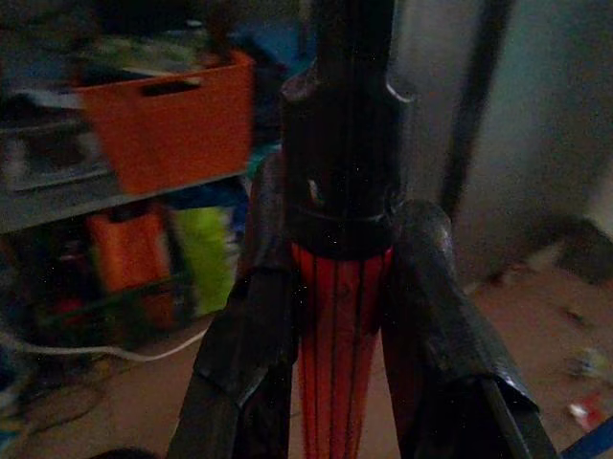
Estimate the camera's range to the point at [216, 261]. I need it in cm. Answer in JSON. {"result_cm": 93.5}
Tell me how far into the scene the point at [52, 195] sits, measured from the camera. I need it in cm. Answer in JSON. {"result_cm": 75.1}
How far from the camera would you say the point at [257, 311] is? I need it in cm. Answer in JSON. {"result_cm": 6.6}
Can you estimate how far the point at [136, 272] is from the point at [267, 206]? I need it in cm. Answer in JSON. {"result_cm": 85.6}
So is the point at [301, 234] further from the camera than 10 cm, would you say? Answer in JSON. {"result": false}
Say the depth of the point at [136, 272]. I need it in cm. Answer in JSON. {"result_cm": 84.9}
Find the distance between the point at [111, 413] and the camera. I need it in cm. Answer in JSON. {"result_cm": 89.5}
